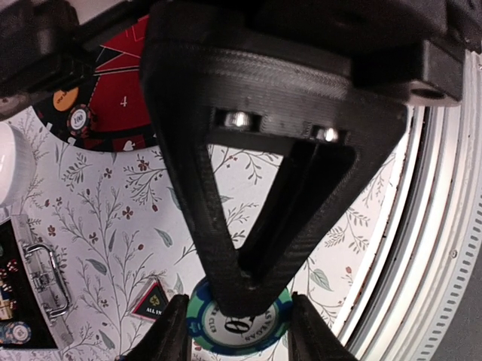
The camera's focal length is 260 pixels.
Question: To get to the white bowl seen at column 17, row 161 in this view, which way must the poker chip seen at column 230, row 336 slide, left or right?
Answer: left

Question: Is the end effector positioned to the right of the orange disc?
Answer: yes

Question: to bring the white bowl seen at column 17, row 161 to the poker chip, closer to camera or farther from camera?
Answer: closer

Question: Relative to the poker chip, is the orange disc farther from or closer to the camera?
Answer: farther

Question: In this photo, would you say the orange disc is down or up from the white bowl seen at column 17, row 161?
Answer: up

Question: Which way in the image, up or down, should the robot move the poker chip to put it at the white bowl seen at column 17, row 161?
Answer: up

